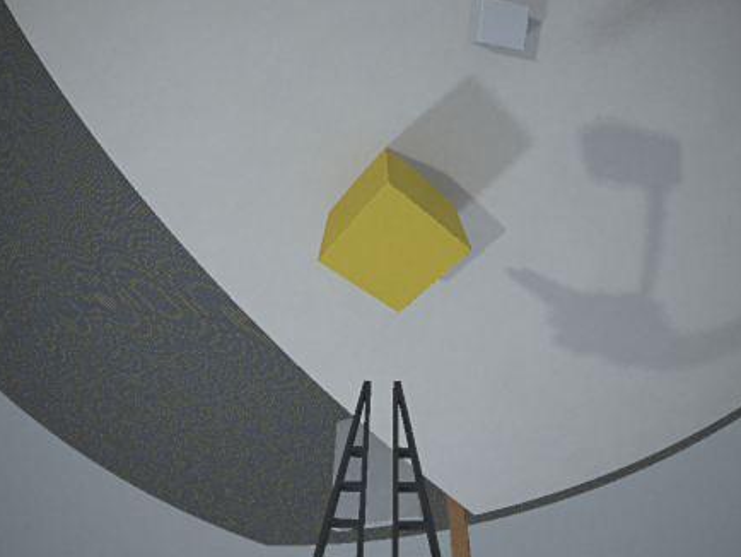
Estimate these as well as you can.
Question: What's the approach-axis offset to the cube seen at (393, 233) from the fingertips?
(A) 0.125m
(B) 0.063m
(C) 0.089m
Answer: (C) 0.089m

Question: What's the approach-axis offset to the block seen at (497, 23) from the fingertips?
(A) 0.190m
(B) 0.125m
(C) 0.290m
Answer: (B) 0.125m

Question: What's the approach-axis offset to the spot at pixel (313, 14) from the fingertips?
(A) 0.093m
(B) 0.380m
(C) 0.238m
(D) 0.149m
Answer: (D) 0.149m

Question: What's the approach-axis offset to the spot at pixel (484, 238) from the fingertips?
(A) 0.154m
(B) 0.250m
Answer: (A) 0.154m

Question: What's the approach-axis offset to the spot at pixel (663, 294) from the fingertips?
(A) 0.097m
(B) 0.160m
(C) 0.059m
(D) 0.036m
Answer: (B) 0.160m

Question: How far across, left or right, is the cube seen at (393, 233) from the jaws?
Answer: Right by 0.004m.

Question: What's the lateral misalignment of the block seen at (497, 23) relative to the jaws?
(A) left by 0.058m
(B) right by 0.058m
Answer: (B) right by 0.058m

